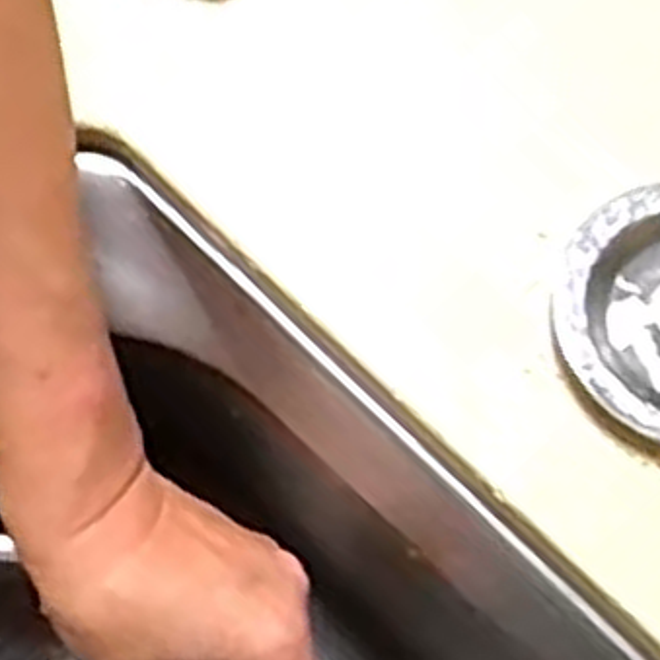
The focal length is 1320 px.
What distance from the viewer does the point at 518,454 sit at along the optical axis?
40.4 cm

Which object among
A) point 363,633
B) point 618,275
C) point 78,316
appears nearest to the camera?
point 78,316

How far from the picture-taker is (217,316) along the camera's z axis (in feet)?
1.460

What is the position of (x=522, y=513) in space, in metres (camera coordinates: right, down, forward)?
(0.057, 0.055, 0.401)

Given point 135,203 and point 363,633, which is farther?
point 363,633

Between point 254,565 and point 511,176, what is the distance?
0.153 m

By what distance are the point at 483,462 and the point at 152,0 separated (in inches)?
7.65

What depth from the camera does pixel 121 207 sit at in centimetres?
45.1

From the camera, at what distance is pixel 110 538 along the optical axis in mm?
402

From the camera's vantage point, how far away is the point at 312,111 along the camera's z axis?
0.448 meters

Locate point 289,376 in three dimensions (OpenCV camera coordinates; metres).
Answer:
(-0.014, 0.015, 0.438)

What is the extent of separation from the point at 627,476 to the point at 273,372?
0.117 meters

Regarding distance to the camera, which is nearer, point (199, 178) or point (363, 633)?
point (199, 178)

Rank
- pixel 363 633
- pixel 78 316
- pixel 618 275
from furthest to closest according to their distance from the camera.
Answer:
pixel 363 633
pixel 618 275
pixel 78 316

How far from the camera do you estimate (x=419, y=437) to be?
41.7cm

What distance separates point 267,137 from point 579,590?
0.574ft

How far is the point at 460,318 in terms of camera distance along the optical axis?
1.380ft

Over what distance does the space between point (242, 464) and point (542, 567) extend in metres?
0.140

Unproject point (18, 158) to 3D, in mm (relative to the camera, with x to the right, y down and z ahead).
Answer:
(-84, -46, 350)

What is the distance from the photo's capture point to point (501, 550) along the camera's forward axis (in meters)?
0.418

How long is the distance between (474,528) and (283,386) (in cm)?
7.7

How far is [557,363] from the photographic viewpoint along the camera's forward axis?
41.2cm

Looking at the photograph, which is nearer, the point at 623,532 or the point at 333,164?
the point at 623,532
